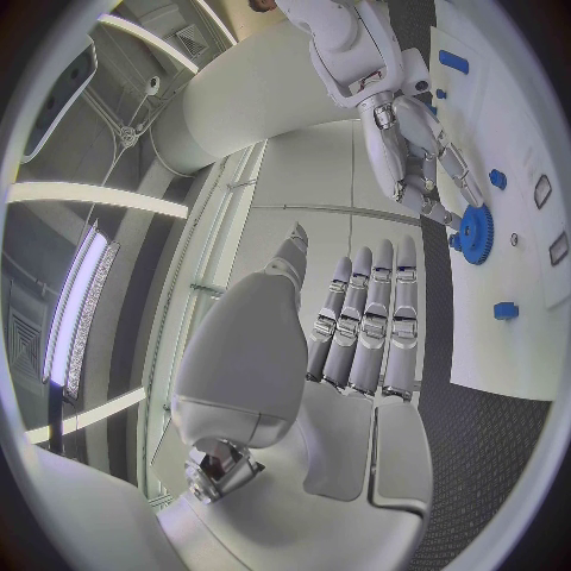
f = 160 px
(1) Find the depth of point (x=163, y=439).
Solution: Roughly 844 mm.
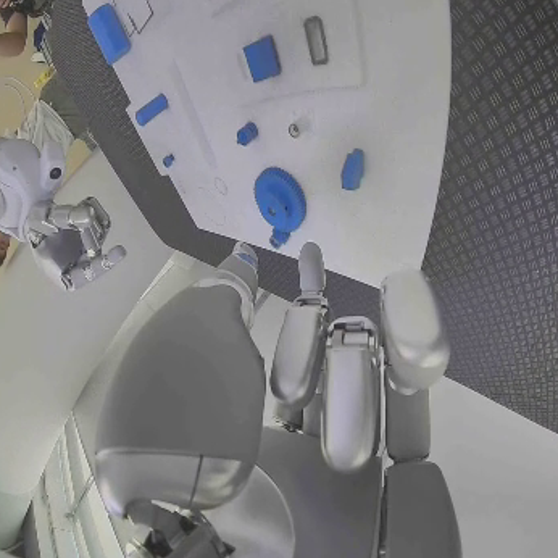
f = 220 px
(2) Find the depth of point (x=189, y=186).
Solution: Roughly 325 mm.
